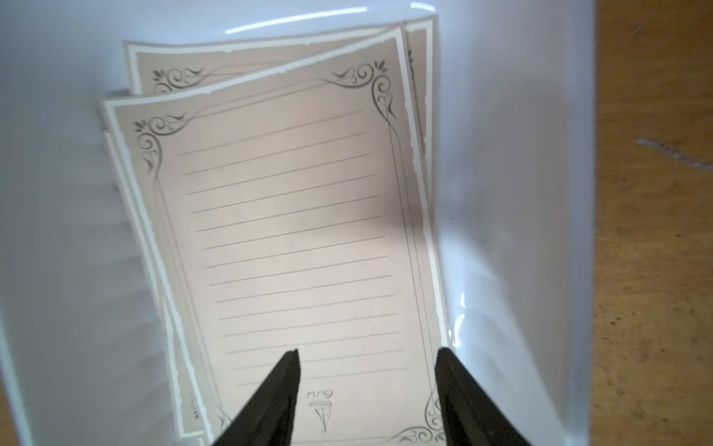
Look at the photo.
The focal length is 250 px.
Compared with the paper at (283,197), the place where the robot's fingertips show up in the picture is lower.
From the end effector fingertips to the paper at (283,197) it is 103 millimetres.
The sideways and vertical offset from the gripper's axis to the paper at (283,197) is 50 millimetres left and 30 millimetres up.
